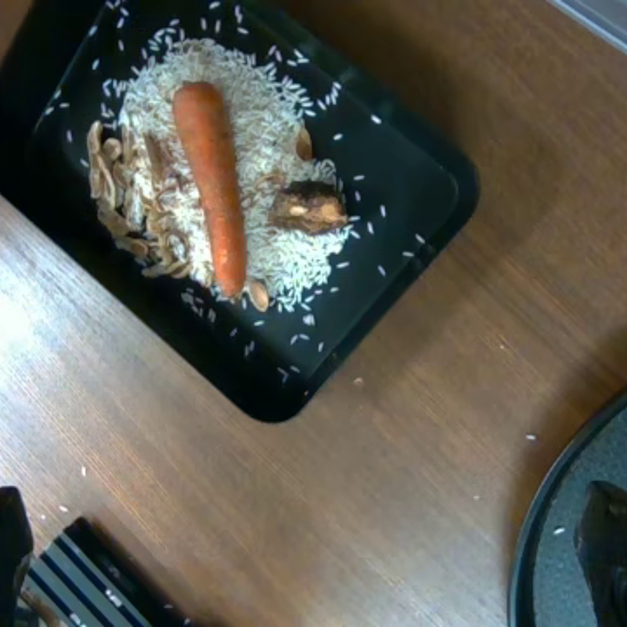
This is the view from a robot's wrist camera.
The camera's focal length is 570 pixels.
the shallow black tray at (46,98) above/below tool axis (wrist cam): 38 mm up
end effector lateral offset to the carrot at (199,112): 62 mm to the left
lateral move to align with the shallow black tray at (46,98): 173 mm to the left
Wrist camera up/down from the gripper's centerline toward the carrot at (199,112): Up
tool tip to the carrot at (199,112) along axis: 266 mm
